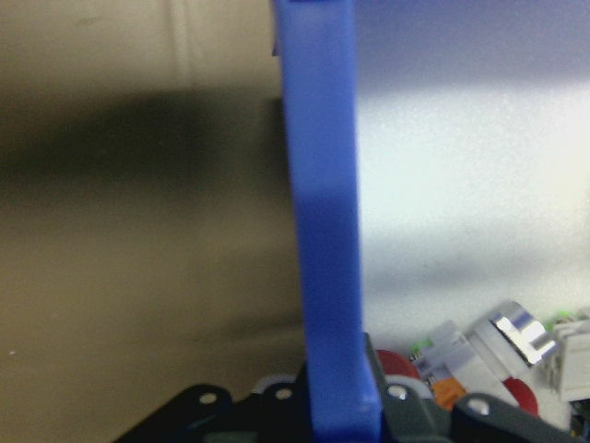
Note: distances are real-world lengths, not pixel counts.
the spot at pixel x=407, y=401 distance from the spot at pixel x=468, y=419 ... 0.6 inches
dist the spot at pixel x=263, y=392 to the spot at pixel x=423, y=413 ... 1.6 inches
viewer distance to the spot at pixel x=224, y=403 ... 4.3 inches
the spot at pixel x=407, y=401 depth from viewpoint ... 4.3 inches
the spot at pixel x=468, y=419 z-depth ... 3.9 inches
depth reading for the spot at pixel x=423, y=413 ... 4.0 inches
